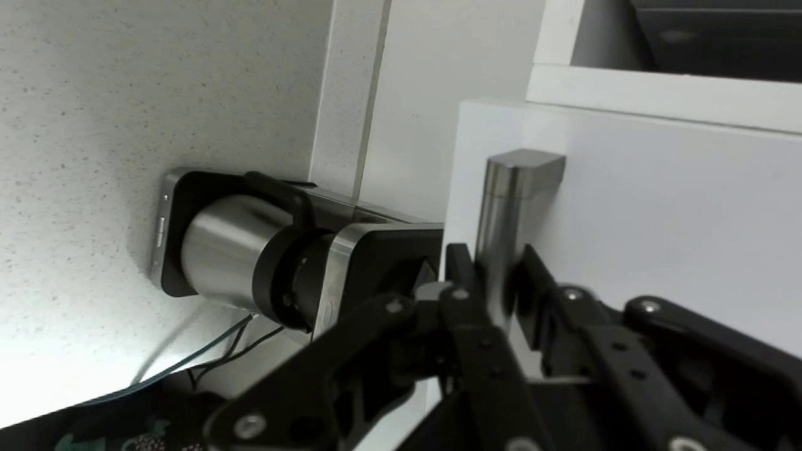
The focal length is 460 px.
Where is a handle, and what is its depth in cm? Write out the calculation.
Position in the image: (293, 201)
Edges: (255, 171), (315, 222)
Size in pixels = sqrt((315 - 255)^2 + (222 - 171)^2) = 79 px
Actual size ≈ 10.4 cm
Depth = focal length * actual size / size in pixels = 460 * 10.4 / 79 = 60.6 cm
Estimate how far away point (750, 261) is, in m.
0.184
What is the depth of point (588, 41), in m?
0.238
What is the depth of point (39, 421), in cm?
88.9
